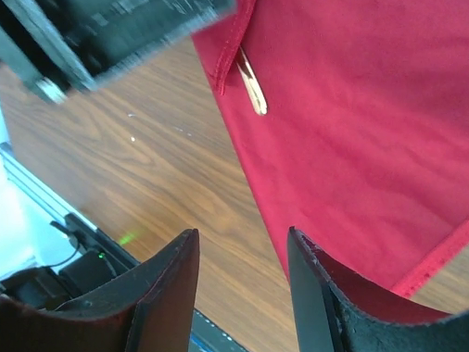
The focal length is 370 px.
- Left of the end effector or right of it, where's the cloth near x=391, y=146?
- right
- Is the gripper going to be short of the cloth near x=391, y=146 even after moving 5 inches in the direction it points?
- no
